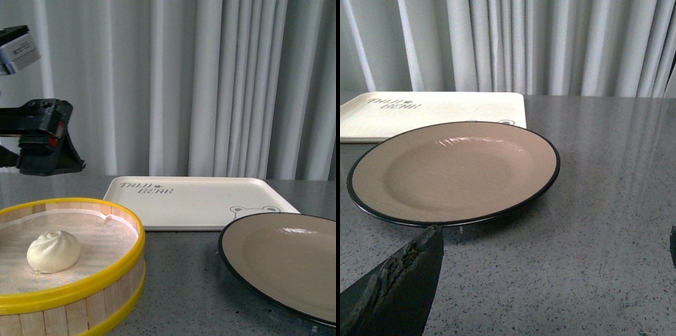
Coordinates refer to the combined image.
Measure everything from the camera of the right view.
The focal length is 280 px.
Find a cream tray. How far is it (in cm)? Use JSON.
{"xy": [410, 113], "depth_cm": 58.3}
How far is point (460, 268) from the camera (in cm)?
24.0
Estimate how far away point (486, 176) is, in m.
0.337
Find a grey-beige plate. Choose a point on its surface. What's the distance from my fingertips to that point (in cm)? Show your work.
Where the fingertips would meet: at (550, 234), depth ≈ 10.0 cm
Grey-beige plate: at (452, 171), depth ≈ 34.4 cm
Ahead = object depth - fingertip depth = 34.4 - 10.0 = 24.4 cm
Right of the fingertips ≈ -10.2 cm
Down from the fingertips ≈ -2.2 cm
Total distance = sqrt(ahead^2 + right^2 + down^2) = sqrt(24.4^2 + (-10.2)^2 + (-2.2)^2) = 26.5 cm
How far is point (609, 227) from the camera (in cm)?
28.9
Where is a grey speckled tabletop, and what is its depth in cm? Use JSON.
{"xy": [619, 210], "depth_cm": 31.4}
